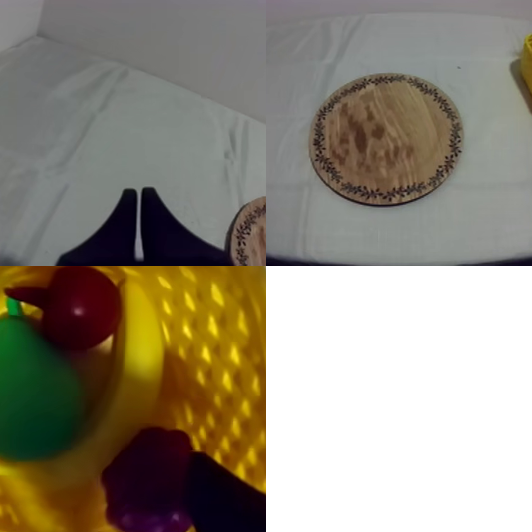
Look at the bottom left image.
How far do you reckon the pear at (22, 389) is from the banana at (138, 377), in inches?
It comes to 2.6 in.
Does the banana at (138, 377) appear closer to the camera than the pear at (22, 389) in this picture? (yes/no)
No.
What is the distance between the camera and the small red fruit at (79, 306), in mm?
I'd estimate 154 mm.
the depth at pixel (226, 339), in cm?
Pixel (226, 339) sits about 15.3 cm away.
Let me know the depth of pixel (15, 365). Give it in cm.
15.2 cm.
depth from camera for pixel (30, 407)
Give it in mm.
It's 153 mm away.
